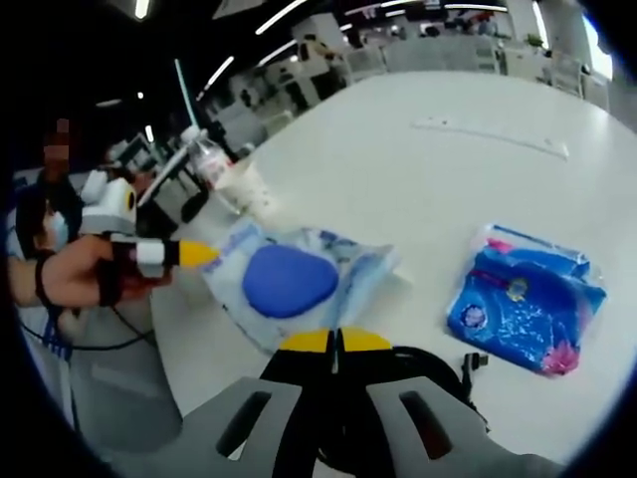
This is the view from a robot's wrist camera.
the spot at (x=281, y=406) distance to camera:
4.7 cm.
camera-to-spot at (x=270, y=295) distance:
18.4 cm.
farther item, the spot at (x=483, y=285) vs the spot at (x=198, y=152):
The spot at (x=198, y=152).
the spot at (x=292, y=103) depth:
334.2 cm.
the spot at (x=368, y=250) camera range:
15.9 cm.
depth reading for the spot at (x=275, y=126):
165.8 cm.
the spot at (x=281, y=406) ↔ the spot at (x=198, y=152) distance:
34.2 cm.
the spot at (x=292, y=103) / the spot at (x=270, y=295) distance:
407.0 cm.
